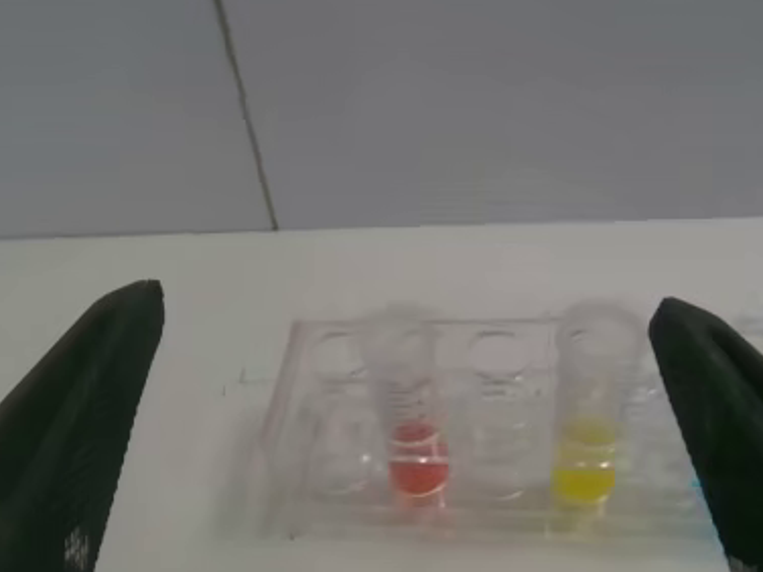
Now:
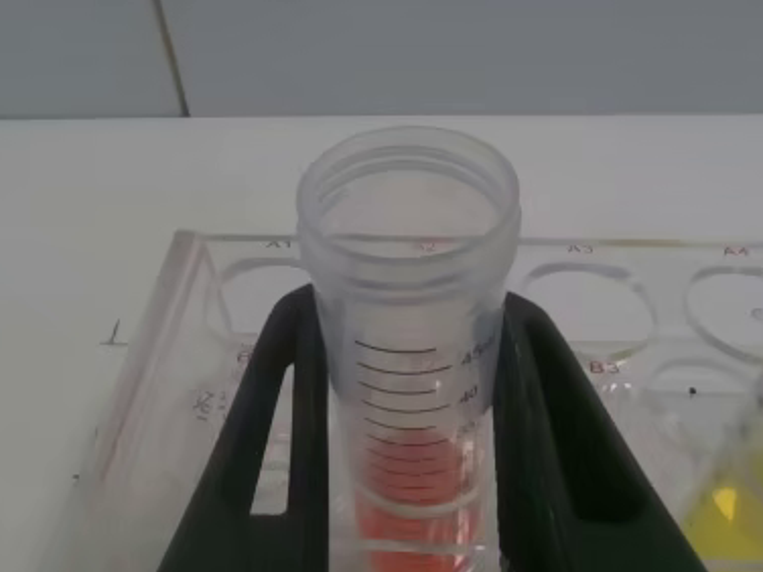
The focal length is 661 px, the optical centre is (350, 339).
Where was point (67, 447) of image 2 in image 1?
[225, 442]
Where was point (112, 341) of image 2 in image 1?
[242, 380]
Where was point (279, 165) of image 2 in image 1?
[339, 262]
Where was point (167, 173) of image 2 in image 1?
[267, 271]
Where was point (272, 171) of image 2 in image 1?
[336, 267]
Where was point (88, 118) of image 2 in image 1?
[209, 233]
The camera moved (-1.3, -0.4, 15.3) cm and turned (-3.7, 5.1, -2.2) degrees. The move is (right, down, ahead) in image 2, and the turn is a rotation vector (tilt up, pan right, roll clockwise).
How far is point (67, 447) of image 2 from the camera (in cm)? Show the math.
Same point in image 1: (225, 442)
Lens distortion: small
Without the rotation = (225, 442) rotated by (3.7, -5.1, 2.2) degrees = (161, 394)
Shift in x = 161 - 67 = 94 px
Pixels from centre = 161 - 350 = -189 px
Depth = (focal length * move right - pixels from centre * move ahead) / shift = (661 * (-1.3) - (-189) * 15.3) / 94 = (-859.3 - (-2891.7)) / 94 = 2032.4 / 94 = 21.6 cm
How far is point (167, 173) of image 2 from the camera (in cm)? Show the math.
Same point in image 1: (267, 271)
Lens distortion: small
Without the rotation = (267, 271) rotated by (3.7, -5.1, 2.2) degrees = (209, 222)
Shift in y = 222 - 173 = 49 px
Pixels from centre = 222 - 339 = -117 px
Depth = (focal length * move down - pixels from centre * move ahead) / shift = (661 * (-0.4) - (-117) * 15.3) / 49 = (-264.4 - (-1790.1)) / 49 = 1525.7 / 49 = 31.1 cm
